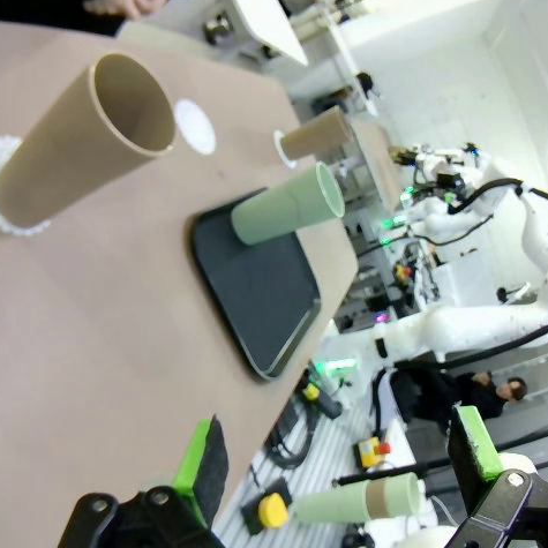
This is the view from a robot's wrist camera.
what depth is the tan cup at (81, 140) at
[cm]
Roughly 23.0 cm
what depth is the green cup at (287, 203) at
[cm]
Roughly 59.0 cm
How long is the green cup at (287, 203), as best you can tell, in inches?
Roughly 6.8 in
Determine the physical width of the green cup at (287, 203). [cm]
Roughly 7.1 cm
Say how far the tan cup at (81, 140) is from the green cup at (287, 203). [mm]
Roughly 378 mm
